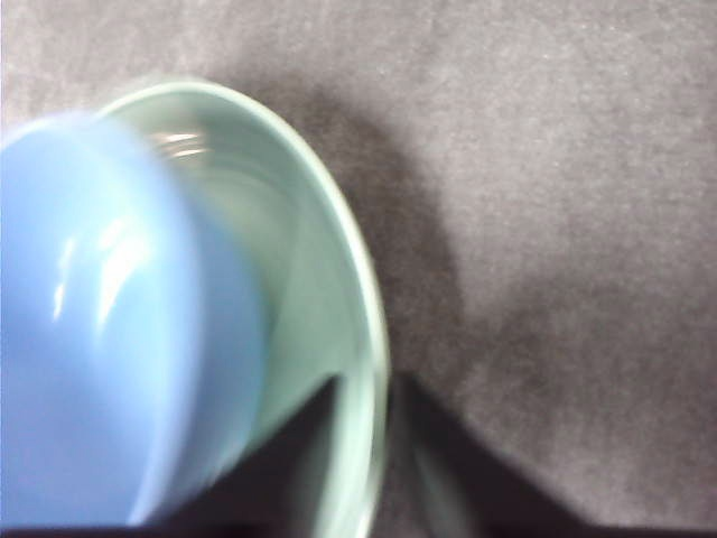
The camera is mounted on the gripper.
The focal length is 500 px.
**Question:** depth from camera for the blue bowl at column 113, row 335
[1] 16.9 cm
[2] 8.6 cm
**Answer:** [1]

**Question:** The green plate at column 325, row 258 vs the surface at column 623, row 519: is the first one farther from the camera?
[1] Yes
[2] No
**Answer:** [1]

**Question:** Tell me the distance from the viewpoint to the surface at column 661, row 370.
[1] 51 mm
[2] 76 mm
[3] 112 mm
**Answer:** [3]

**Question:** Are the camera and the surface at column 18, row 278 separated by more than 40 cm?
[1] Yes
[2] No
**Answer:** [2]

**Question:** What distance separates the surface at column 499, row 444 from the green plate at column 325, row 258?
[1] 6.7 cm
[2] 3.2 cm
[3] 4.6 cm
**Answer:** [1]

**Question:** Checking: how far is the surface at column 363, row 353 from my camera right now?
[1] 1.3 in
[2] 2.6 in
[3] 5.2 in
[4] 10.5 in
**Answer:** [3]

